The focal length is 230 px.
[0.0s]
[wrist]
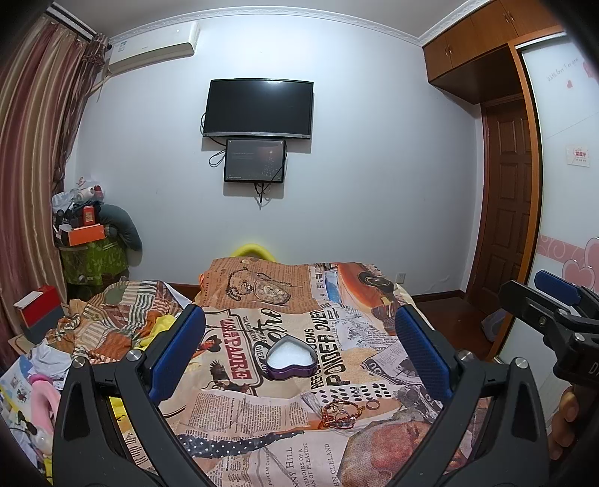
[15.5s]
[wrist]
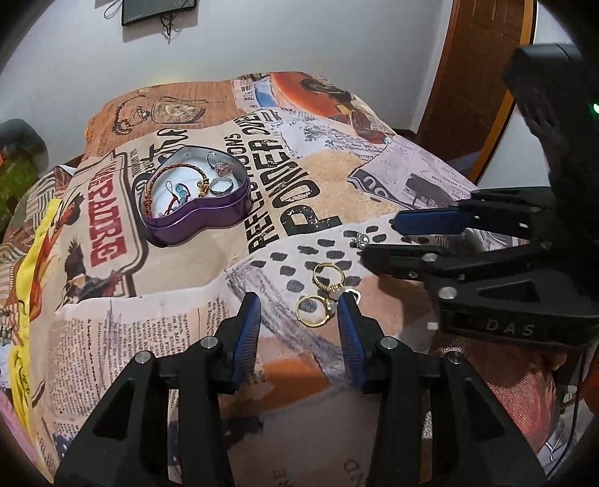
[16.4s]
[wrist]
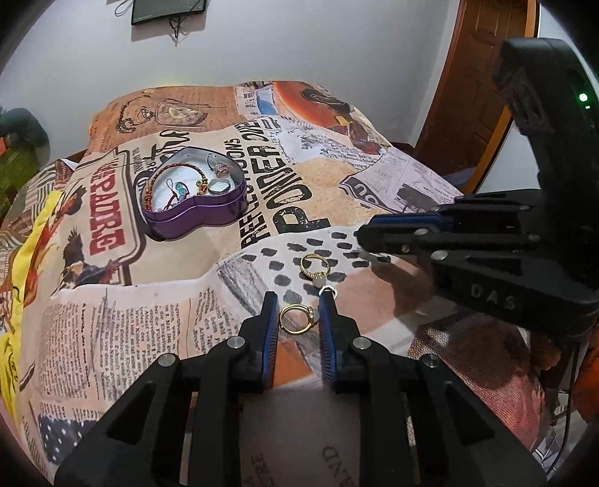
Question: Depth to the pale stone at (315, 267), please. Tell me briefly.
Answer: Close to 0.15 m.

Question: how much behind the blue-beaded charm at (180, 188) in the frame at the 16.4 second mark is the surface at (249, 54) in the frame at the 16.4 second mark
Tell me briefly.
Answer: Roughly 0.78 m farther from the camera.

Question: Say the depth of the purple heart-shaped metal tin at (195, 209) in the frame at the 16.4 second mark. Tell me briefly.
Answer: Somewhere near 0.18 m.

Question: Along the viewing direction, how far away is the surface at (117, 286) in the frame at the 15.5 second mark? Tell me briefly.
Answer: Estimated at 0.13 m.

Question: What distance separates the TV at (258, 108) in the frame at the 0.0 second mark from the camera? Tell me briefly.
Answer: 1.33 m.

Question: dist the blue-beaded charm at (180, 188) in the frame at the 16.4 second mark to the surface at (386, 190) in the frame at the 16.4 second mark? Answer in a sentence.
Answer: They're about 0.23 m apart.

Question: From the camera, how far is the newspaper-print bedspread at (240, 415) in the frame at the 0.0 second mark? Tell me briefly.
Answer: 0.27 m, roughly.

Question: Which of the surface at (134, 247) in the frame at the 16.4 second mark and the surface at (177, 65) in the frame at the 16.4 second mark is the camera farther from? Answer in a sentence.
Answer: The surface at (177, 65) in the frame at the 16.4 second mark is further away.

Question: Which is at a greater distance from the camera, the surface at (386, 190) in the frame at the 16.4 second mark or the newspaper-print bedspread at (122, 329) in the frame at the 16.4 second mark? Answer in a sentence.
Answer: It's the surface at (386, 190) in the frame at the 16.4 second mark.

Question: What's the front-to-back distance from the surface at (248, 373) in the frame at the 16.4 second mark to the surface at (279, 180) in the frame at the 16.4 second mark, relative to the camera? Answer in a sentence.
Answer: The gap is 0.17 m.

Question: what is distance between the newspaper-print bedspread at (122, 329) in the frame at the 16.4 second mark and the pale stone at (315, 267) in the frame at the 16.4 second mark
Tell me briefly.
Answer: approx 0.14 m

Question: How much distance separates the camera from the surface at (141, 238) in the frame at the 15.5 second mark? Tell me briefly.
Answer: Estimated at 0.17 m.

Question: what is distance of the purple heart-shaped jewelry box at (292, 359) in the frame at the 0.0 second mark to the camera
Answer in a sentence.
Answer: The purple heart-shaped jewelry box at (292, 359) in the frame at the 0.0 second mark sits about 0.41 m away.

